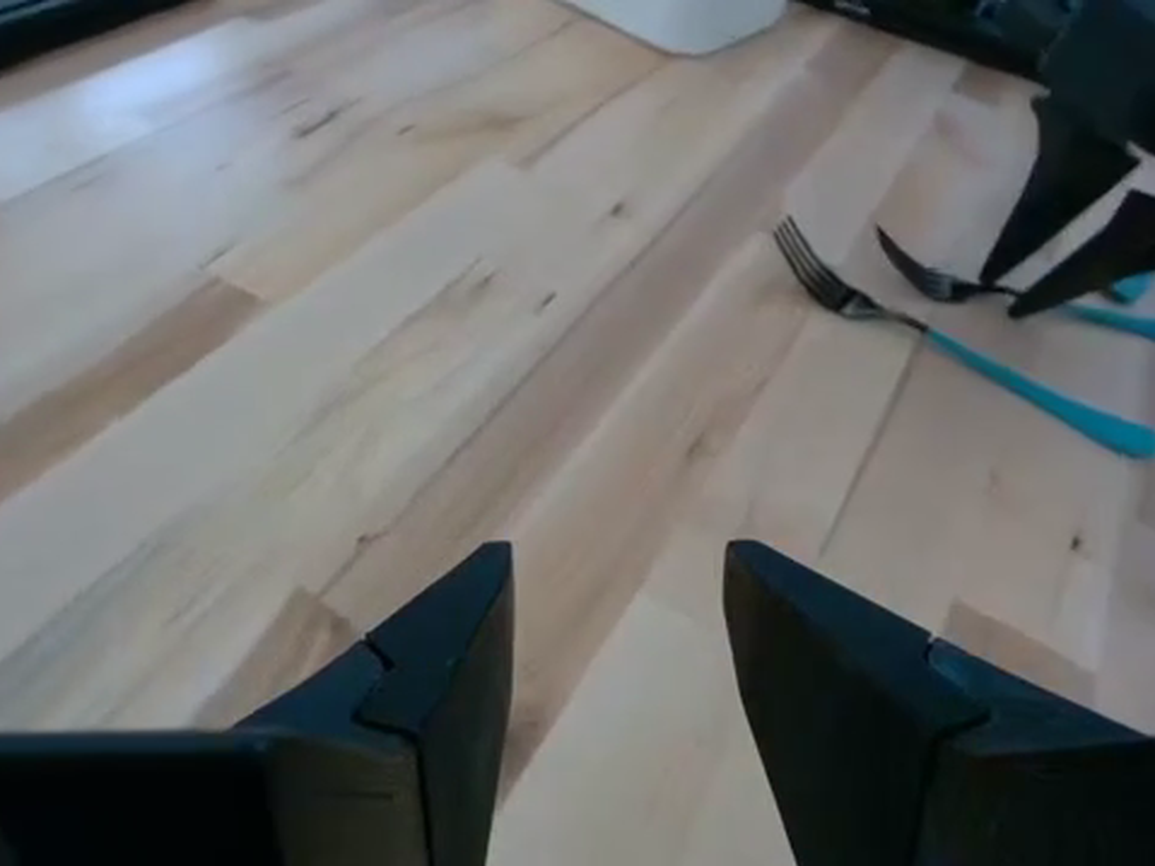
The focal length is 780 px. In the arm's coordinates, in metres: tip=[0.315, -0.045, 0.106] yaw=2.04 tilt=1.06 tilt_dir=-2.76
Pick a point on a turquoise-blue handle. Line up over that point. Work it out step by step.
Turquoise-blue handle: at (1107, 430)
Going straight down, the gripper lands at: (525, 816)
Error right in the image ≈ 0.234 m
Error up in the image ≈ 0.153 m
Image right, in the arm's axes = (cos(yaw), sin(yaw)) = (cos(2.04), sin(2.04)) = (-0.452, 0.892)
Image up, in the arm's axes = (-sin(yaw), cos(yaw)) = (-0.892, -0.452)
Move = error right × image right + error up × image up = 0.234 × (-0.452, 0.892) + 0.153 × (-0.892, -0.452) = (-0.242, 0.140) m
New position = tip + move = (0.315, -0.045) + (-0.242, 0.140) = (0.073, 0.095) m
Distance to move = √((-0.242)² + 0.140²) = 0.280 m
Lined up to begin with (within 0.02 m)? 0.280 ≥ 0.02, so no
